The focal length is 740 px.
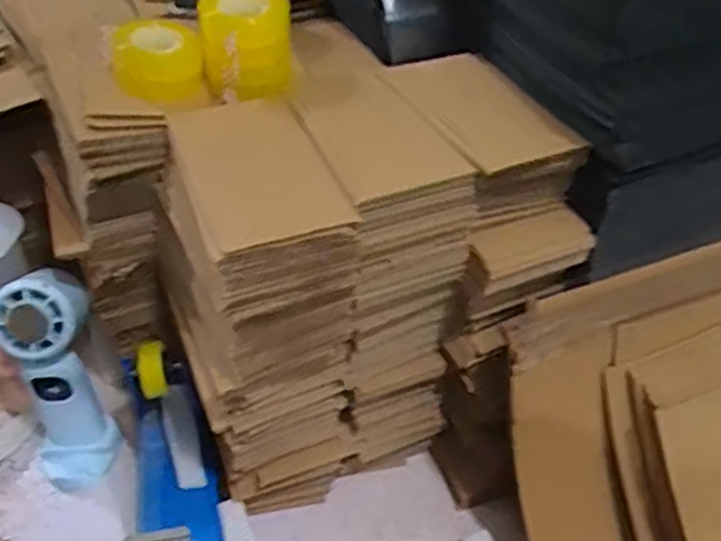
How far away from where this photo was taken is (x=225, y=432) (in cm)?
52.7

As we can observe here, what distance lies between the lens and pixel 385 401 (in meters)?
0.582

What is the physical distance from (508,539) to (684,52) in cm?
39.7

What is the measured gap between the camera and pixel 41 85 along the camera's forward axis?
0.607 m

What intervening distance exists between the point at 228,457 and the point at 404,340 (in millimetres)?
156

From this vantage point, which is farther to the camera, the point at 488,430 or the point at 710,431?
the point at 488,430

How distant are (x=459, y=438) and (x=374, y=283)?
190 millimetres

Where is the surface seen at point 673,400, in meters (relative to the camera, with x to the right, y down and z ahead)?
(0.214, 0.089, 0.503)

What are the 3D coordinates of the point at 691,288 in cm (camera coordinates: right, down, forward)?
(23.8, 1.3, 52.9)

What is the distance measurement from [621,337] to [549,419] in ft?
0.245

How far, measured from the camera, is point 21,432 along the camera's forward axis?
2.223ft

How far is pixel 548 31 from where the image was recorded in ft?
1.526

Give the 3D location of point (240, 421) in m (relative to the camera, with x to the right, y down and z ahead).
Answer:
(-0.084, 0.106, 0.521)

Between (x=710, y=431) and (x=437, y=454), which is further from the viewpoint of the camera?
(x=437, y=454)

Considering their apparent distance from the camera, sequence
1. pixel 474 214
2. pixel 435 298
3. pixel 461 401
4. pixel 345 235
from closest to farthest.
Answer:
pixel 345 235 < pixel 474 214 < pixel 435 298 < pixel 461 401

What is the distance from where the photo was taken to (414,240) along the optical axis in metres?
0.468

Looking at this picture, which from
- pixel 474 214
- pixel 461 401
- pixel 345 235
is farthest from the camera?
pixel 461 401

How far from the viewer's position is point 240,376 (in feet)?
1.535

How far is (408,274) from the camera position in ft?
1.601

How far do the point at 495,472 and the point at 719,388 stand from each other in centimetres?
17.7

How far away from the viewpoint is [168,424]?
24.24 inches

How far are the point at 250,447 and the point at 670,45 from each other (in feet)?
1.272

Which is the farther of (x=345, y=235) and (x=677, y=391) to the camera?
(x=677, y=391)
